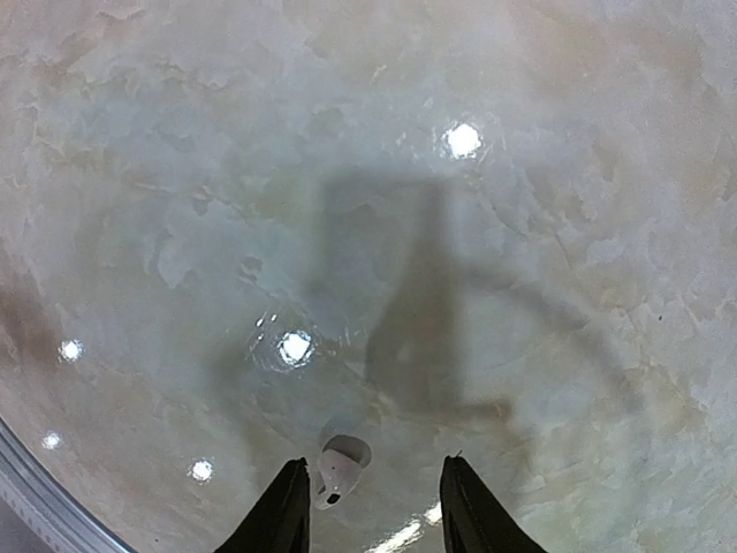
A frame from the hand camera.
[request] Need to know how much deeper the spot at pixel 55,413 is than the spot at pixel 167,68. In cm, please. Answer in JSON.
[reply] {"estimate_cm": 5}
[request] 5.6 centimetres: is the spot at pixel 270,203 farther than that from the camera? Answer in JSON.
[reply] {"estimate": true}
[request] Tell me how far into the scene the spot at pixel 625,184 sits, measured from the camera. In cm, please. Answer in JSON.
[reply] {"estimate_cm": 10}
[request] For this image, determine the depth of the spot at pixel 545,22. In cm, please. Answer in JSON.
[reply] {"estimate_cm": 9}
[request] What distance separates the spot at pixel 426,277 from the spot at pixel 270,203, in cm? Answer in JSON.
[reply] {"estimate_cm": 5}
[request] What distance is the spot at pixel 426,277 from the camera at, in cm? Answer in JSON.
[reply] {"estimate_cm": 12}
